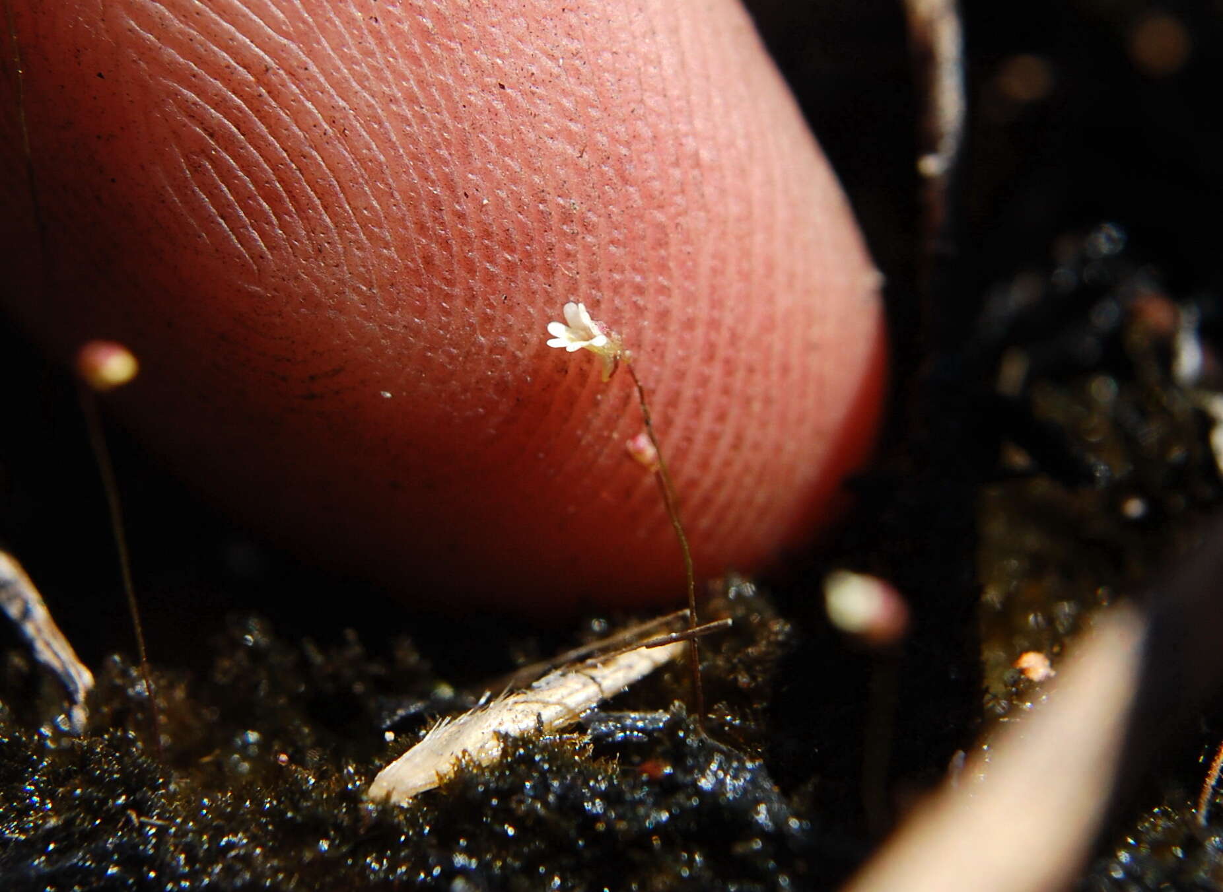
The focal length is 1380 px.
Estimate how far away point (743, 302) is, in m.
0.036
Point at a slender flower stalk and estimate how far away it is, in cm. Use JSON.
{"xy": [611, 358], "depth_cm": 3.2}
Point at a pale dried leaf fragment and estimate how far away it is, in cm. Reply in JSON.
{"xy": [512, 720], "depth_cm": 3.3}
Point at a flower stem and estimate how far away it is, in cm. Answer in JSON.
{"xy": [684, 543], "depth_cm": 3.3}
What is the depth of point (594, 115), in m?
0.032
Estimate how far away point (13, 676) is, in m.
0.034
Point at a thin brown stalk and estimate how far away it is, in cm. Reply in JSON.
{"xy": [123, 553], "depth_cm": 3.2}
